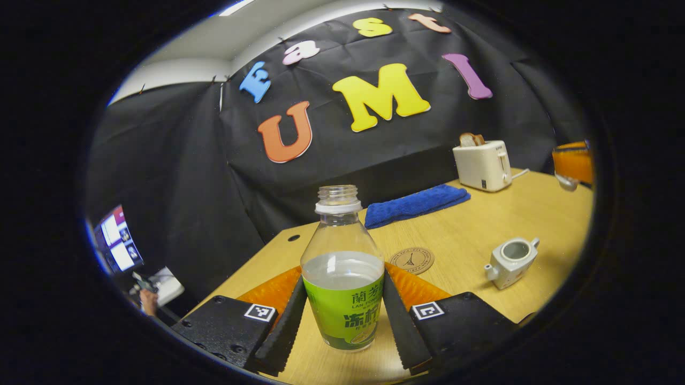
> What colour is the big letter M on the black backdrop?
Bright yellow
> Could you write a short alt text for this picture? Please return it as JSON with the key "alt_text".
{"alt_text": "Fisheye view of a gripper around an open bottle on a wooden table, with colourful letters on a black backdrop behind it."}
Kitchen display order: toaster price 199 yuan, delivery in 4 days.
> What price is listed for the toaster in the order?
The toaster is listed at 199 yuan.
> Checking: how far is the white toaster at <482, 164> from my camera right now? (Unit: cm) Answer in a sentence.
Along the camera's viewing axis, the white toaster at <482, 164> is 36.2 centimetres out.
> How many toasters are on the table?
There is one toaster on the table.
